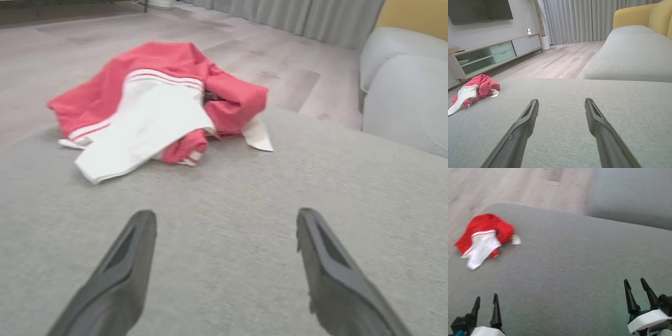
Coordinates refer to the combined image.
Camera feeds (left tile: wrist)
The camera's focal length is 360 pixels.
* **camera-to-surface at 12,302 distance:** 194 millimeters.
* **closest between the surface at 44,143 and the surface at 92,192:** The surface at 92,192.
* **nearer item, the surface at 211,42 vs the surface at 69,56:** The surface at 69,56.
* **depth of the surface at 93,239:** 234 millimeters.
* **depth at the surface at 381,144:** 457 millimeters.
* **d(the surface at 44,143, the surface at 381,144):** 386 millimeters.
